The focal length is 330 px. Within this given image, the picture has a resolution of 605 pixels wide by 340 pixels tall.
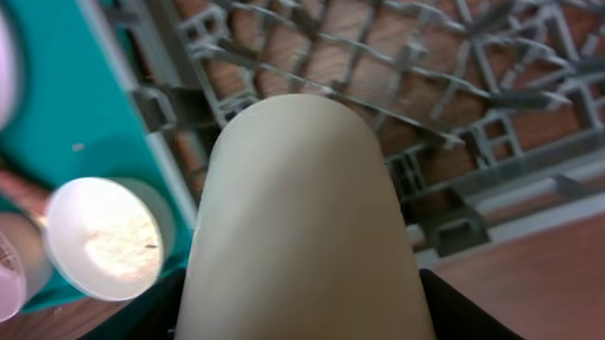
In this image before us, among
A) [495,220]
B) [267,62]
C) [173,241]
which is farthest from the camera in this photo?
[173,241]

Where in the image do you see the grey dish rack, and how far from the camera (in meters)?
[386, 48], 0.255 meters

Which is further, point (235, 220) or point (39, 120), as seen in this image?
point (39, 120)

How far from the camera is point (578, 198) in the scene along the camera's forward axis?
0.544 ft

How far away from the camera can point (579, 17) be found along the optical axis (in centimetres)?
22.0

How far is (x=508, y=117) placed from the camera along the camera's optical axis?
0.240 m

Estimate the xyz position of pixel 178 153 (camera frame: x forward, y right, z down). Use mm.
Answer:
(211, -80, -11)

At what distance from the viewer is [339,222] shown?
0.252ft

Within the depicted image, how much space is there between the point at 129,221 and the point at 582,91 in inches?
15.37

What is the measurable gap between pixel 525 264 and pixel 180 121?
299 mm

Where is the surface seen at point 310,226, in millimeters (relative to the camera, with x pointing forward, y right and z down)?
(75, 2, 13)

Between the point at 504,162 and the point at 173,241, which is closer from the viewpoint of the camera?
the point at 504,162

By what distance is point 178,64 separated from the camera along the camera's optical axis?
248mm

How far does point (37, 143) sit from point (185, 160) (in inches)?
9.30

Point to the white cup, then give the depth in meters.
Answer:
(299, 229), 0.075 meters

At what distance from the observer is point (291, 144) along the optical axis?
3.65 inches

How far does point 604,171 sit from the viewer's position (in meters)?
0.197

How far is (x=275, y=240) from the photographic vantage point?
74 millimetres

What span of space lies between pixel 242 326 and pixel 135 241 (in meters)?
0.305
